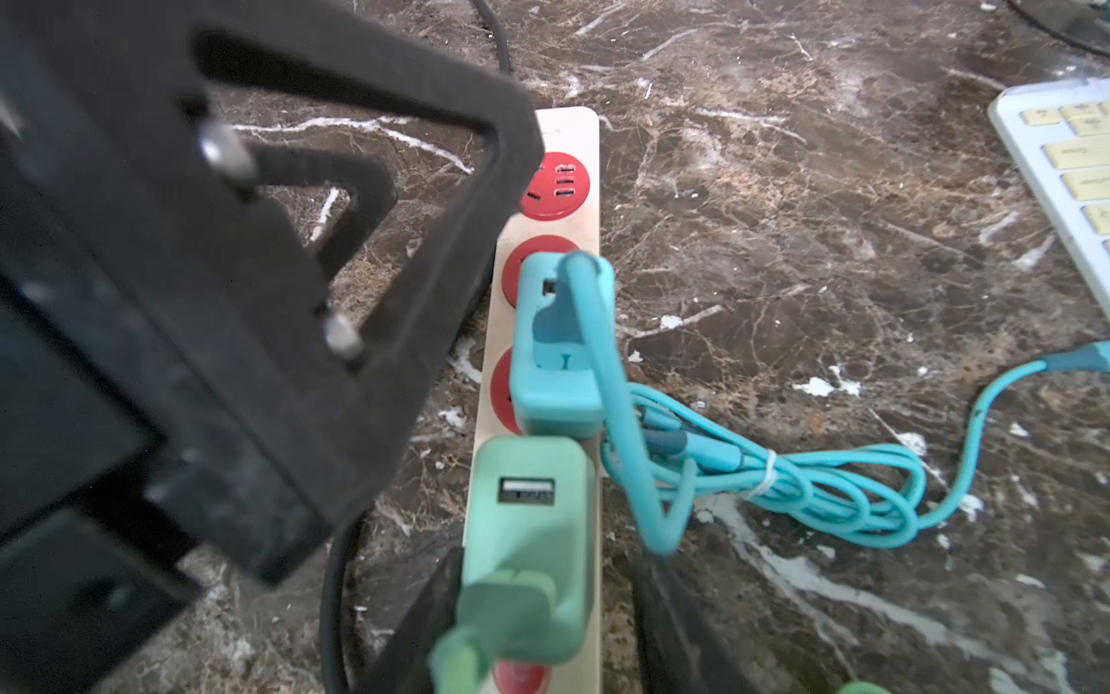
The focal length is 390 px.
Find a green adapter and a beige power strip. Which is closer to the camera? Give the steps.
Green adapter: pixel (529, 547), depth ≈ 7.8 cm
Beige power strip: pixel (568, 126), depth ≈ 19.2 cm
Comparison: 7.8 < 19.2
Closer to the camera: green adapter
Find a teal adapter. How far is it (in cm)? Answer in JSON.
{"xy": [552, 384], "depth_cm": 9.1}
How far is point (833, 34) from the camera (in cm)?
23.2
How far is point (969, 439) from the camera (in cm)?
14.3
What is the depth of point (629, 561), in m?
0.146
